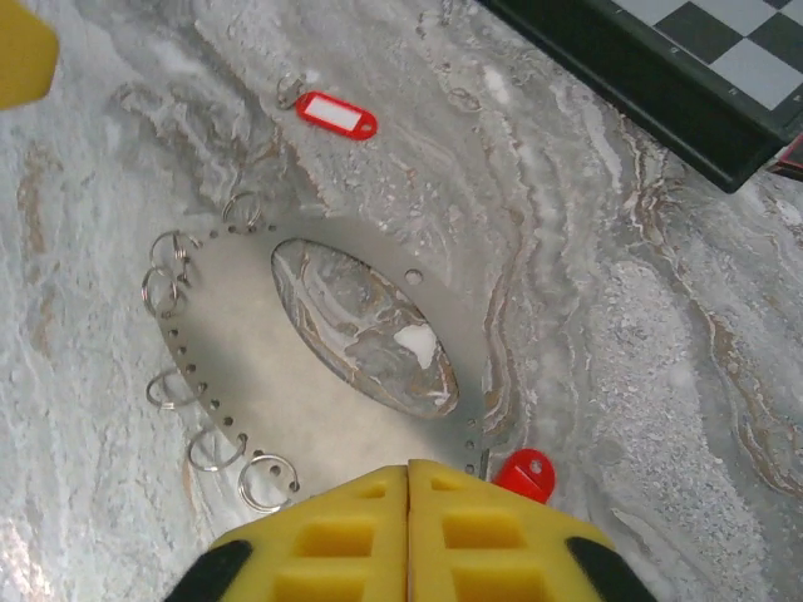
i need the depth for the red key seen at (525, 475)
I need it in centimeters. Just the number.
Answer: 20.4
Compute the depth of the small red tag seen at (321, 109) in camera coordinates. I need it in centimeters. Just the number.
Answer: 28.0
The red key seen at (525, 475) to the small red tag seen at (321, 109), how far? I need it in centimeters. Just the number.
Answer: 22.1
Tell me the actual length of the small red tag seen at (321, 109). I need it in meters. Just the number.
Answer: 0.049
